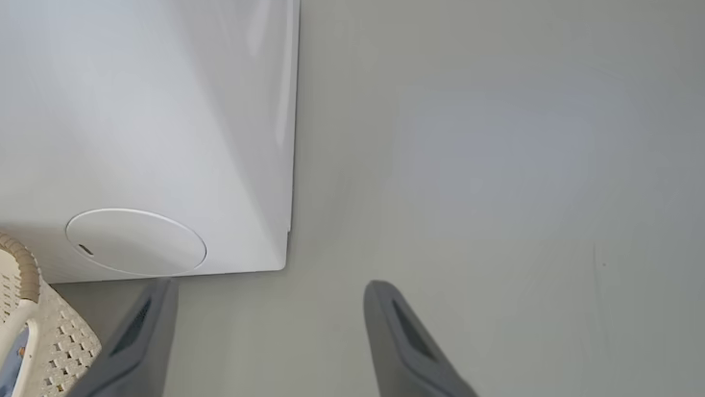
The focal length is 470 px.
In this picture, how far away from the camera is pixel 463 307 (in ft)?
1.228

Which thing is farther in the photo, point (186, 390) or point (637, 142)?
point (637, 142)

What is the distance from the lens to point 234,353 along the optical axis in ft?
1.197

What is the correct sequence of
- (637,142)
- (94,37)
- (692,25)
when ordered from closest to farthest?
(94,37) → (637,142) → (692,25)

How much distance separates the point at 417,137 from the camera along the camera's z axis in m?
0.465

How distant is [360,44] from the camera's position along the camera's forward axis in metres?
0.546

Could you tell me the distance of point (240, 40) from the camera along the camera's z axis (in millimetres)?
288

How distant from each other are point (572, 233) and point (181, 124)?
12.26 inches

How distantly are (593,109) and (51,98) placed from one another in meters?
0.439

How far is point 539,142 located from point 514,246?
10.6 centimetres

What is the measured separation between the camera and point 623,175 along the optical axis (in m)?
0.424

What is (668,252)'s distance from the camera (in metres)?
0.386

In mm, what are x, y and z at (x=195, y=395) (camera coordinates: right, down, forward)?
(-121, 155, 348)

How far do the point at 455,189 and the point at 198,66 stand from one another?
27.6cm

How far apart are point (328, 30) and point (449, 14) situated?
134 mm

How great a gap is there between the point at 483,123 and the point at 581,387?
235mm

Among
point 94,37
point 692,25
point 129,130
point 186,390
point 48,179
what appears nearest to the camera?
point 94,37

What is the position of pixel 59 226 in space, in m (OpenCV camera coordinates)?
(-0.211, 0.020, 0.307)

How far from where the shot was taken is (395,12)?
56.9cm

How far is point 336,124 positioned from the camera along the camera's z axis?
1.591ft

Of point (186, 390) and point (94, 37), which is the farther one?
point (186, 390)

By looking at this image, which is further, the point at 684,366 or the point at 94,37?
the point at 684,366

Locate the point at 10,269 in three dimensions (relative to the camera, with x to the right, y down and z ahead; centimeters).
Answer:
(-25.1, 5.3, 30.4)
